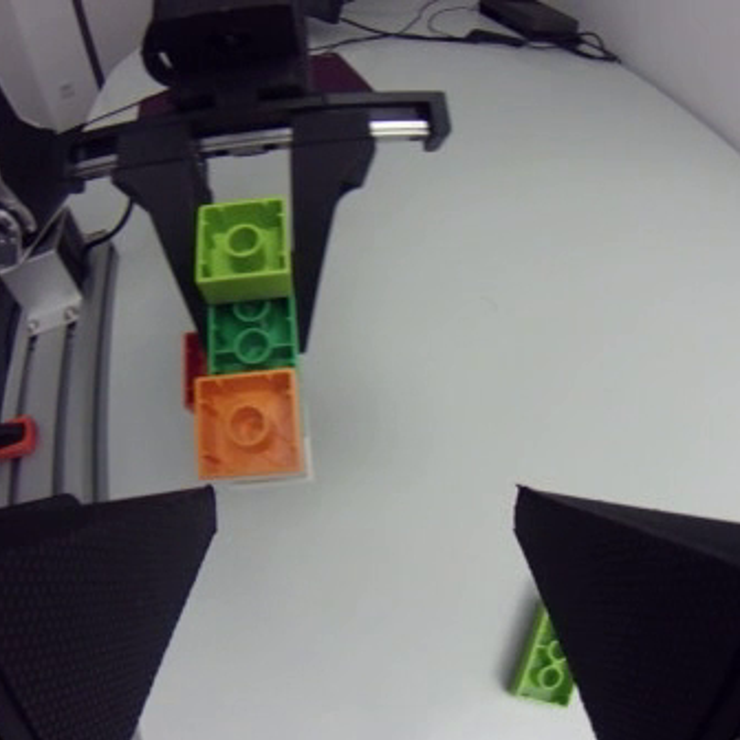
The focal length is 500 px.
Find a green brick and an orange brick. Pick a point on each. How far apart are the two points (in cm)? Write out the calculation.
Green brick: pixel (243, 243), depth ~ 16.9 cm
Orange brick: pixel (247, 404), depth ~ 14.8 cm
Offset in the image plane ~ 5.6 cm
Depth offset = 16.9 - 14.8 = 2.1 cm
Straight-line distance = sqrt(offset in the image plane**2 + depth offset**2) = sqrt(5.6**2 + 2.1**2) = 6.0 cm
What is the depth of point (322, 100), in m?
0.17
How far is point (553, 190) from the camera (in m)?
0.49
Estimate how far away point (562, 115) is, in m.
0.60
